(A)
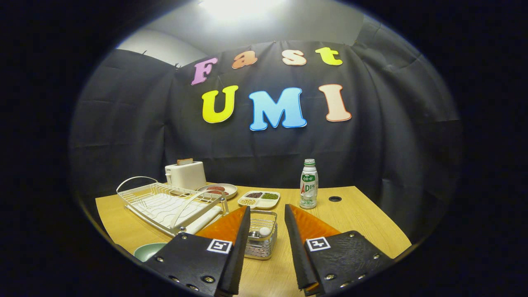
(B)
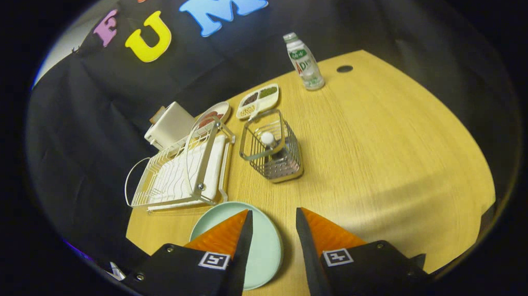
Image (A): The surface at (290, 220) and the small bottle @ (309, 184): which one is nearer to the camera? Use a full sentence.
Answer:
Comparing the surface at (290, 220) with the small bottle @ (309, 184), the nearer to the camera is the surface at (290, 220).
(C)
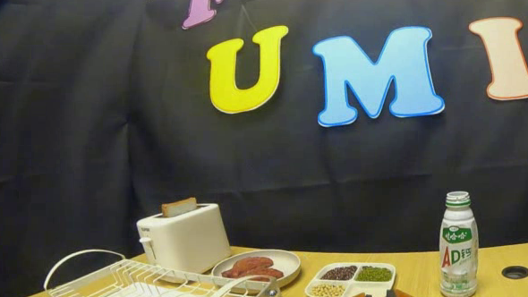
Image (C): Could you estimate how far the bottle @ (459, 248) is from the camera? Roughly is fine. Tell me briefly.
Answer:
The bottle @ (459, 248) is at a depth of 31 centimetres.
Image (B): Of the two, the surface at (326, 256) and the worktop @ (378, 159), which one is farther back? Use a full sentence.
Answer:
Out of the surface at (326, 256) and the worktop @ (378, 159), the one further from the camera is the worktop @ (378, 159).
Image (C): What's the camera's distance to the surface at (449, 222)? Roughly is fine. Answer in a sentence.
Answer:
The distance from the camera to the surface at (449, 222) comes out to 33 centimetres.
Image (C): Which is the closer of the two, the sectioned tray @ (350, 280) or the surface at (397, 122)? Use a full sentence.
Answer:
In the depth comparison of the sectioned tray @ (350, 280) and the surface at (397, 122), the closer one is the sectioned tray @ (350, 280).
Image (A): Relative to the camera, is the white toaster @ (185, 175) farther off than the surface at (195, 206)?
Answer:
yes
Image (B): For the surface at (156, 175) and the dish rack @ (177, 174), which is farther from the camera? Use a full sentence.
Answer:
Between the surface at (156, 175) and the dish rack @ (177, 174), the object deeper in the scene is the surface at (156, 175).
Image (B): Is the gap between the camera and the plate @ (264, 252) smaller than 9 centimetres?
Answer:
no
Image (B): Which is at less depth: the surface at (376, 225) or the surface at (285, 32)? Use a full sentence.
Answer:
Between the surface at (376, 225) and the surface at (285, 32), the lens is nearest to the surface at (376, 225).
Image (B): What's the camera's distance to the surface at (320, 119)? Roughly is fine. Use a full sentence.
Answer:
Looking through the camera, the surface at (320, 119) is about 33 centimetres away.
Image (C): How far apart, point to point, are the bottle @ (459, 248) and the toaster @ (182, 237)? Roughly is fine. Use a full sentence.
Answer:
Taking depth into account, the bottle @ (459, 248) and the toaster @ (182, 237) are 53 centimetres apart.
